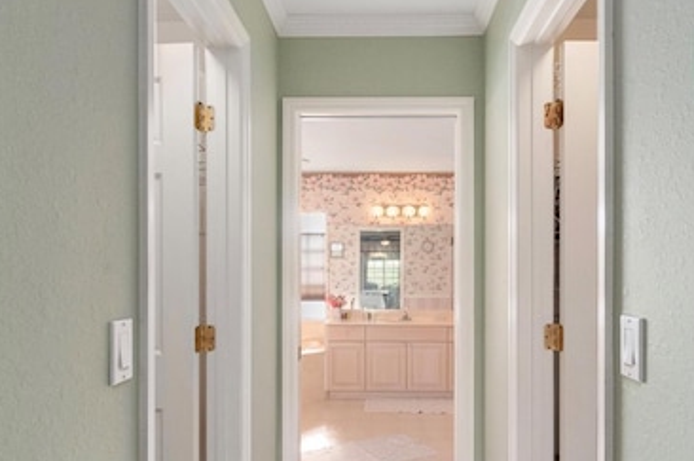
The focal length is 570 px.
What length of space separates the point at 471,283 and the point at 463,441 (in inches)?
29.9

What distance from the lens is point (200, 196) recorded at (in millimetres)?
2103

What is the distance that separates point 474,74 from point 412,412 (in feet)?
12.0

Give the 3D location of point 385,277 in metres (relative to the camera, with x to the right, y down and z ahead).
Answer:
(0.50, 0.61, 7.19)

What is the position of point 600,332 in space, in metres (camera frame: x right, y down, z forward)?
(0.54, 0.22, 1.17)

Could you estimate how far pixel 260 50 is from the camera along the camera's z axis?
2440 millimetres

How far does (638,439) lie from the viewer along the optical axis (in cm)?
101

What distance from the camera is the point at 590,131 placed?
1985mm

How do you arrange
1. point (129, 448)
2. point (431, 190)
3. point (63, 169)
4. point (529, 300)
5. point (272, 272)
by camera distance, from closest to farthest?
point (63, 169) → point (129, 448) → point (529, 300) → point (272, 272) → point (431, 190)

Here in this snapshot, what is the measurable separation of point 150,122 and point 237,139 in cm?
89

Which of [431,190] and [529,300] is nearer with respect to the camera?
[529,300]

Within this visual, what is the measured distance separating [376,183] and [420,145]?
1.62 meters

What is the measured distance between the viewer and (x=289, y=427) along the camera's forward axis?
2668 millimetres

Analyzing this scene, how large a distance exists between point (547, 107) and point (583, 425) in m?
1.13

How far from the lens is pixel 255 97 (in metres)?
2.30

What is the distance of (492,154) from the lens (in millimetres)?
2546

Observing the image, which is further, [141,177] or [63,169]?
[141,177]

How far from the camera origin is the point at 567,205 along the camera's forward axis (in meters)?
1.99

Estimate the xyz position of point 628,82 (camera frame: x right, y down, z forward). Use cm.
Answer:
(54, -28, 110)

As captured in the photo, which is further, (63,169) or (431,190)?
(431,190)

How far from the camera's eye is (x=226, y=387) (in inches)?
79.7

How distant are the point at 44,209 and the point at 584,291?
167 cm

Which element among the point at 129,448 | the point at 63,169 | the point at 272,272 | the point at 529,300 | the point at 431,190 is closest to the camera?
the point at 63,169
